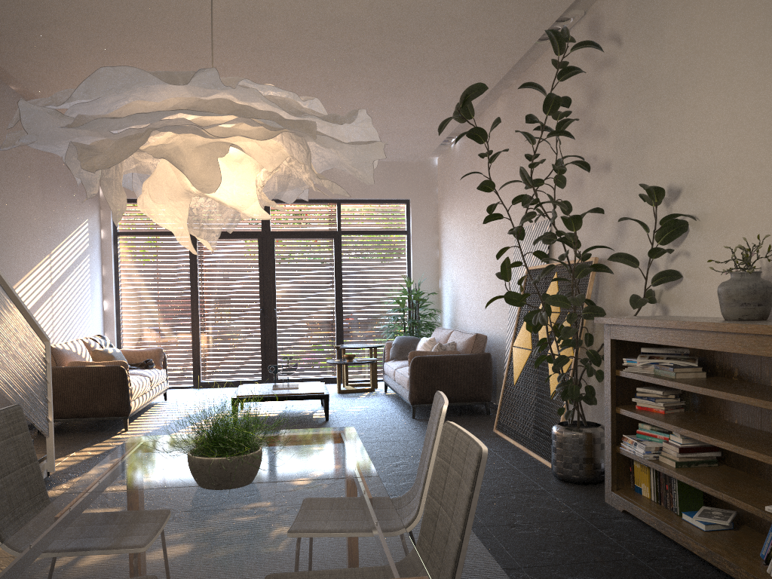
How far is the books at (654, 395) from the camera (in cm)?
399.1
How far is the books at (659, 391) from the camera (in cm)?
398.4
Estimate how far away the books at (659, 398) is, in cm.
399.8
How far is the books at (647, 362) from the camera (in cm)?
397.0
